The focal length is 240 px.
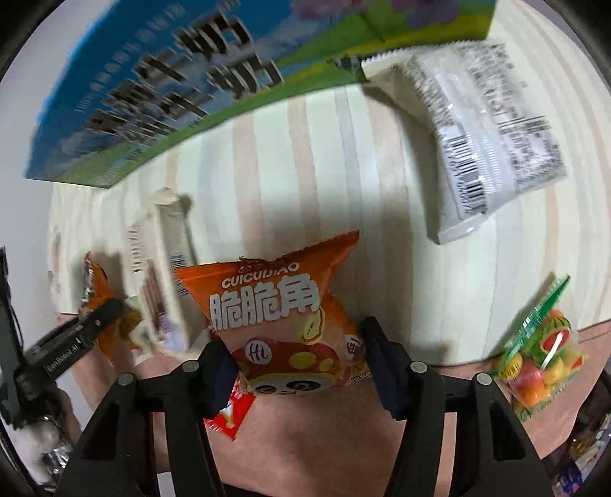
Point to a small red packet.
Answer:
[233, 415]

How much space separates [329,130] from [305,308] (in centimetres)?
7.6

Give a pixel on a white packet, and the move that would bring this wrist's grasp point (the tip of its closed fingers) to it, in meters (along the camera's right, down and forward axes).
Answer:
(485,142), offset (0.078, -0.087, -0.059)

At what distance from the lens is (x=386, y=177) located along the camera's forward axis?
0.089 metres

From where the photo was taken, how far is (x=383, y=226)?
91mm

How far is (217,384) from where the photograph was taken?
69mm

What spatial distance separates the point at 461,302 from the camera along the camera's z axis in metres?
0.083

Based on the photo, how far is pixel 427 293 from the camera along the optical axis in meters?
0.088

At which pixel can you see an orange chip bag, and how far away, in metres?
(283, 317), 0.084 metres

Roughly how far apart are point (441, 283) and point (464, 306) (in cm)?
1.6

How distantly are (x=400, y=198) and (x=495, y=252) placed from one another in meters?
0.049

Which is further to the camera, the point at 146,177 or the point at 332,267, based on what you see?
the point at 146,177

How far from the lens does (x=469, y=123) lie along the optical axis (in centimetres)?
7.1

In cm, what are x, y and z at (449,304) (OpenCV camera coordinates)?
(6.2, 1.9, 8.5)

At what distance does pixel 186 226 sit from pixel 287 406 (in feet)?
0.386

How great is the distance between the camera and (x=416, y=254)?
0.288ft

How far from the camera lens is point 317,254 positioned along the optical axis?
88mm

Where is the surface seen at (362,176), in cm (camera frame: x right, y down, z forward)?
(2.5, -3.4, 9.2)
